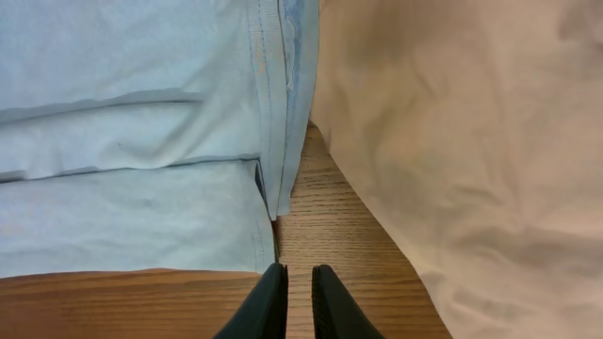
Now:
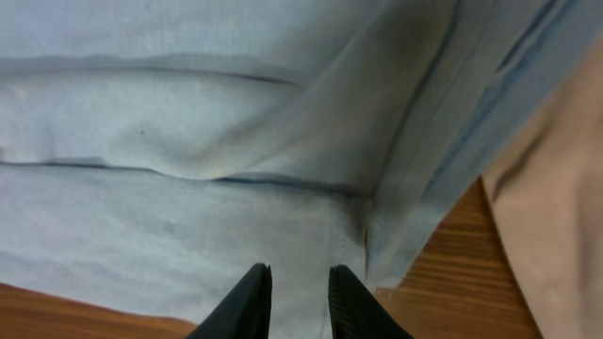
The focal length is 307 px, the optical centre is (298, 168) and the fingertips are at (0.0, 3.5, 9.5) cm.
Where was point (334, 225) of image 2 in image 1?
[242, 179]
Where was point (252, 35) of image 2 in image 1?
[174, 76]
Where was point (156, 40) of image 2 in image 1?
[117, 86]
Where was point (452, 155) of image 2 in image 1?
[289, 127]
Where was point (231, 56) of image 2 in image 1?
[164, 90]
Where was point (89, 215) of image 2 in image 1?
[91, 203]
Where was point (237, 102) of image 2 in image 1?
[171, 116]
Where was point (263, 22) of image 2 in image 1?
[179, 68]
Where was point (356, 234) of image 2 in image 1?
[254, 182]
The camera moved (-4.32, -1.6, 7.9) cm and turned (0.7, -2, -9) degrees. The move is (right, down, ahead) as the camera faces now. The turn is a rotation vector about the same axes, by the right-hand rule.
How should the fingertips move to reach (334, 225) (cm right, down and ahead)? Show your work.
Match in image 1: (242, 179)
Lens distortion: small
Corrected for the turn = (242, 179) rotated by (-0.7, 2, 9) degrees = (252, 175)
Disparity in x = 252 - 334 = -82 px
Pixels from centre = 252 - 298 = -46 px
Depth = (focal length * move right - pixels from centre * move ahead) / disparity = (307 * (-4.32) - (-46) * 7.9) / (-82) = (-1326.24 - (-363.4)) / (-82) = -962.84 / (-82) = 11.7 cm
Right of the camera = (x - centre x) * depth / focal length = (334 - 298) * 11.7 / 307 = 1.4 cm
Down from the camera = (y - centre y) * depth / focal length = (225 - 168) * 11.7 / 307 = 2.2 cm
From the fingertips = (right, down, depth) - fingertips = (1.4, 2.2, 11.7) - (0.0, 3.5, 9.5) = (1.4, -1.3, 2.2) cm
Between the fingers? no
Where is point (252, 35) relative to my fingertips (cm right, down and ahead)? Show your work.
Match in image 1: (174, 76)
Lens distortion: small
Corrected for the turn = (174, 76) rotated by (-0.7, 2, 9) degrees = (202, 64)
Disparity in x = 202 - 252 = -50 px
Pixels from centre = 202 - 298 = -96 px
Depth = (focal length * move right - pixels from centre * move ahead) / disparity = (307 * (-4.32) - (-96) * 7.9) / (-50) = (-1326.24 - (-758.4)) / (-50) = -567.84 / (-50) = 11.4 cm
Right of the camera = (x - centre x) * depth / focal length = (252 - 298) * 11.4 / 307 = -1.7 cm
Down from the camera = (y - centre y) * depth / focal length = (35 - 168) * 11.4 / 307 = -4.9 cm
From the fingertips = (right, down, depth) - fingertips = (-1.7, -4.9, 11.4) - (0.0, 3.5, 9.5) = (-1.7, -8.4, 1.9) cm
Between the fingers? no
